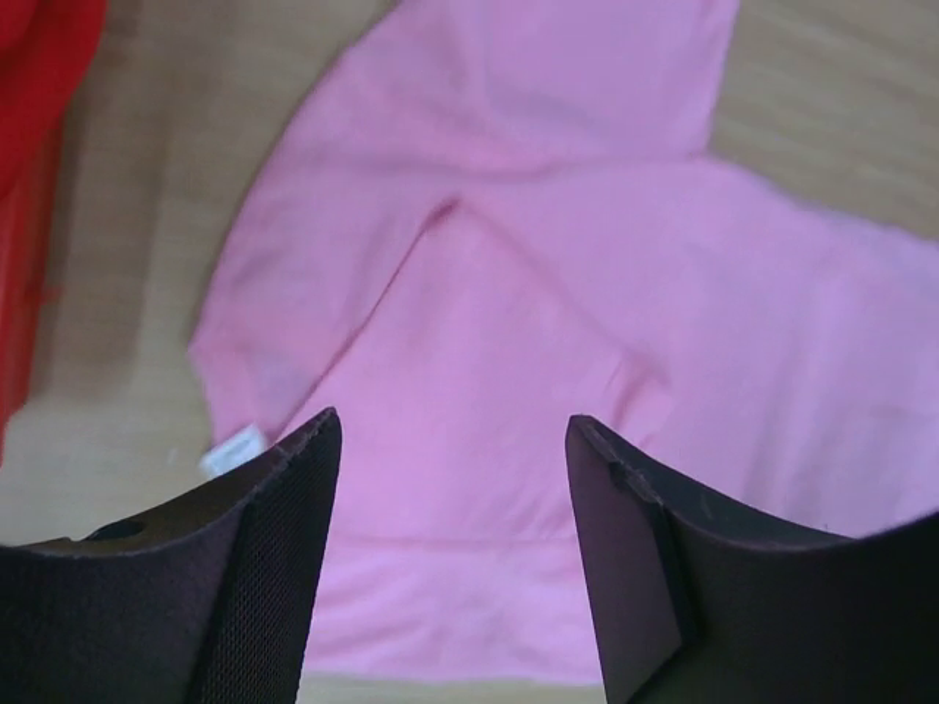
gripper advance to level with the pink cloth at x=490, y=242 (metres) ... 0.154
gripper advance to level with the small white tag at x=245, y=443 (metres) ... 0.068
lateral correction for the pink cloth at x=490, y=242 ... right
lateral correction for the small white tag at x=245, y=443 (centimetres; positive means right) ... -10.8
